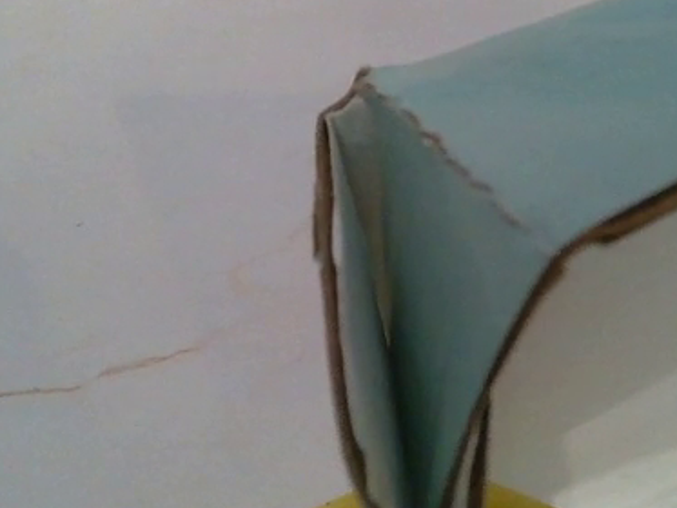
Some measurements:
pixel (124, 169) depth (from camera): 26cm
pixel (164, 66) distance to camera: 31cm
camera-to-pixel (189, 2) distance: 35cm
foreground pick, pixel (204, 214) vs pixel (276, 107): Pixel (204, 214)
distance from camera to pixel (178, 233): 23cm
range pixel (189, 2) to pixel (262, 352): 21cm
